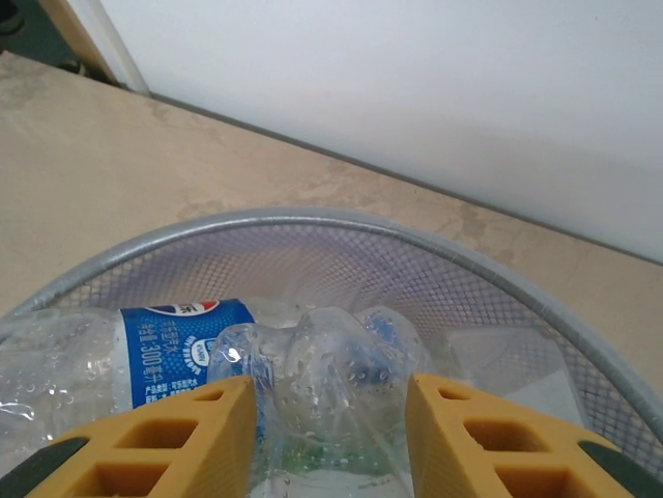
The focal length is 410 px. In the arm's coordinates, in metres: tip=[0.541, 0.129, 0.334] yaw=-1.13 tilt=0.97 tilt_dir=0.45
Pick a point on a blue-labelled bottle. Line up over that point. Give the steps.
Blue-labelled bottle: pixel (176, 348)
Going straight down, the gripper lands at: (334, 408)
Error right in the image ≈ -0.048 m
Error up in the image ≈ 0.017 m
Image right, in the arm's axes = (cos(yaw), sin(yaw)) = (cos(-1.13), sin(-1.13)) = (0.427, -0.904)
Image up, in the arm's axes = (-sin(yaw), cos(yaw)) = (0.904, 0.427)
Move = error right × image right + error up × image up = -0.048 × (0.427, -0.904) + 0.017 × (0.904, 0.427) = (-0.005, 0.051) m
New position = tip + move = (0.541, 0.129) + (-0.005, 0.051) = (0.536, 0.180) m
Length of the move = √((-0.005)² + 0.051²) = 0.051 m
Already lined up (within 0.02 m)? 0.051 ≥ 0.02, so no
